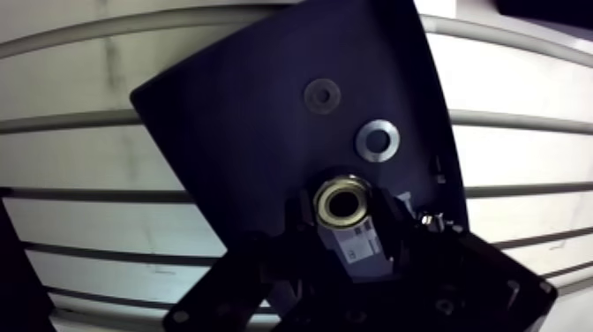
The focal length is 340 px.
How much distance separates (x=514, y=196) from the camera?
199 millimetres

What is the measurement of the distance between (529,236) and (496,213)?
5.4 centimetres

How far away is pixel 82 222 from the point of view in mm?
200

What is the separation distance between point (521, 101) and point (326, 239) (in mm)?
150

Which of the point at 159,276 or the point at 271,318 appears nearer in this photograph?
the point at 159,276

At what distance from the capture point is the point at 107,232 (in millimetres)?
204

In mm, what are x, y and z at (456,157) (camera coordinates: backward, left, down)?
(-150, -84, -6)

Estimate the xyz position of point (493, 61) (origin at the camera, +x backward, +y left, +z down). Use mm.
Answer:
(-158, -119, -61)

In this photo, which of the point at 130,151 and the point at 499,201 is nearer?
the point at 130,151

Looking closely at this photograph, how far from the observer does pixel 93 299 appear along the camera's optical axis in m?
0.24

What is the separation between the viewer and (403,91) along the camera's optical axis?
161 mm

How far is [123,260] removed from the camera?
21.7 centimetres

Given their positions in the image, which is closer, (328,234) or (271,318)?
(328,234)

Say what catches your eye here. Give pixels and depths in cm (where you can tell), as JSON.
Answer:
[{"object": "silver ring", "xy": [379, 141]}, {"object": "metal bearing", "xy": [344, 200], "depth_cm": 17.8}, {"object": "dark tray", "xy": [239, 115], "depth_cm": 16.4}, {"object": "small label", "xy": [362, 252], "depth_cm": 20.4}, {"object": "dark ring", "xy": [322, 95]}]

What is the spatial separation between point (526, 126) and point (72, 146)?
28.7 centimetres

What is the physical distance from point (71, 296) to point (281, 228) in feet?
0.67

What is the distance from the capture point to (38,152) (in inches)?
6.93

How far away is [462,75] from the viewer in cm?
16.2
